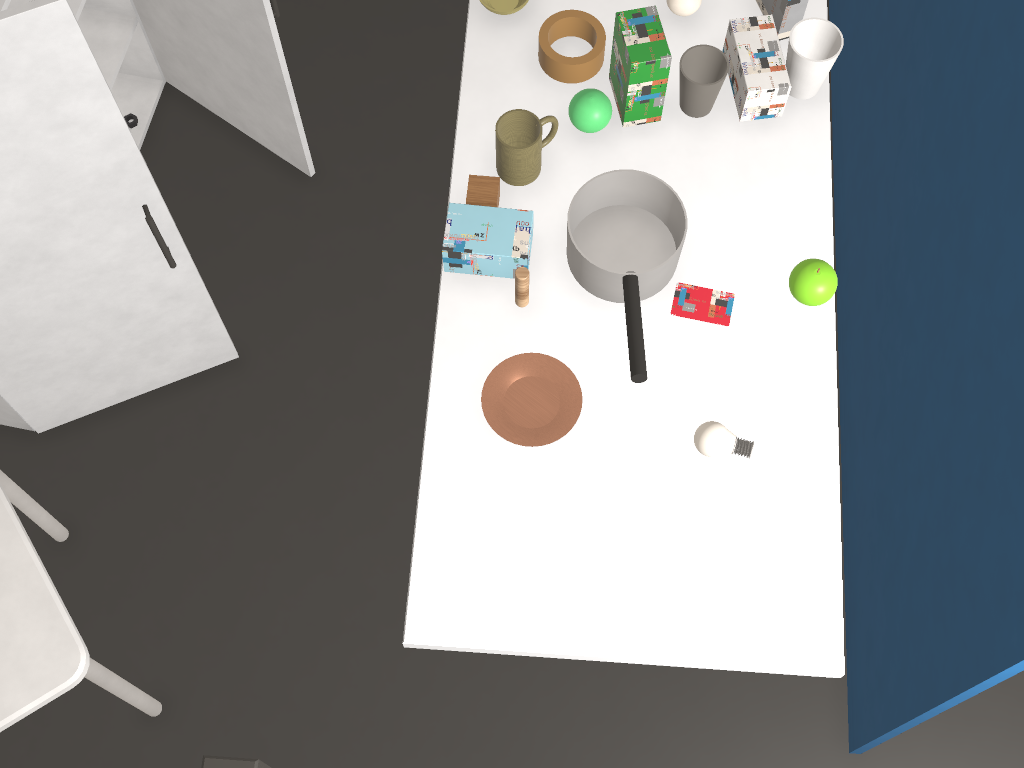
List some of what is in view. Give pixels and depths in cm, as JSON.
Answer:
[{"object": "mug", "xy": [521, 134], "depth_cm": 196.9}, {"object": "card", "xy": [702, 304], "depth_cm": 190.3}]

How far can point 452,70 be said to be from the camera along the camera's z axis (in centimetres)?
284.0

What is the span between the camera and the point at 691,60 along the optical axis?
1980mm

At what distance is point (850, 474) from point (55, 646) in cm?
139.8

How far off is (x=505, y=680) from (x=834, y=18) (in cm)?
157.7

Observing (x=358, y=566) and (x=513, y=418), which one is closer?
(x=513, y=418)

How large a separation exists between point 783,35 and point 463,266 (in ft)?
2.134

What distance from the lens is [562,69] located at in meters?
2.023

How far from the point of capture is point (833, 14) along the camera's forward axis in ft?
9.337

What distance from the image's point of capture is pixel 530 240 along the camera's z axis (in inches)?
74.25

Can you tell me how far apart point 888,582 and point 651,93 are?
861mm

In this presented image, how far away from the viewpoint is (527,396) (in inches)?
72.63

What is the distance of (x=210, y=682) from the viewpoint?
2.336m

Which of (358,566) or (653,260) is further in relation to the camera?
(358,566)

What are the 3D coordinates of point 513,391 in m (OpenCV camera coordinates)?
(0.002, 0.011, 1.848)

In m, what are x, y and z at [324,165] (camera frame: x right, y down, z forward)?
(-0.393, -0.458, 2.749)

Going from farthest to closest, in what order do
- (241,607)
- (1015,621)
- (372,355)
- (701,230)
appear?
(372,355)
(241,607)
(701,230)
(1015,621)

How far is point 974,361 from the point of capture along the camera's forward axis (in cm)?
174.1
